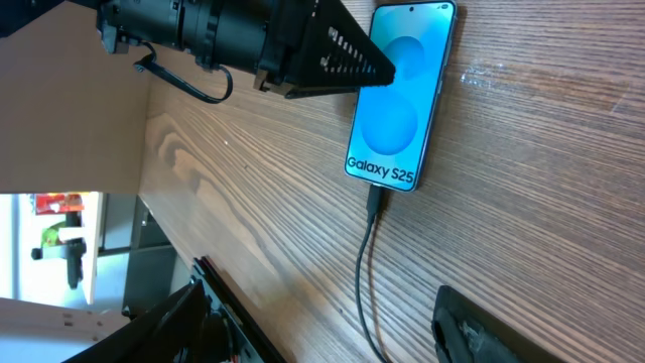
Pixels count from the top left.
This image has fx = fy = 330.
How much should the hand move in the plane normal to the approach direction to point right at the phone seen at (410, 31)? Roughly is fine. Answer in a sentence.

Move the gripper 70 mm right and 72 mm up.

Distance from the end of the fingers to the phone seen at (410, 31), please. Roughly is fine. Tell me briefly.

Approximately 231 mm.

